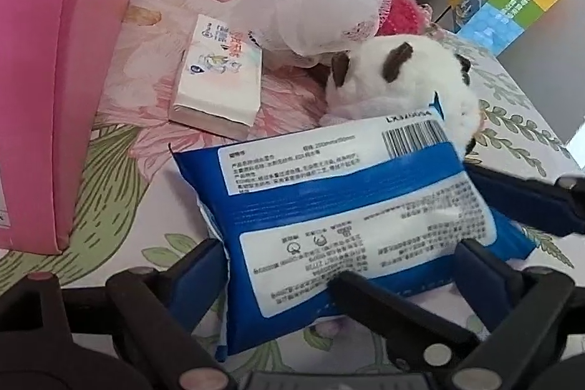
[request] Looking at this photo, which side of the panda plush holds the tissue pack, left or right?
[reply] Left
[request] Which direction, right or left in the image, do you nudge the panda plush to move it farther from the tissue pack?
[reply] Right
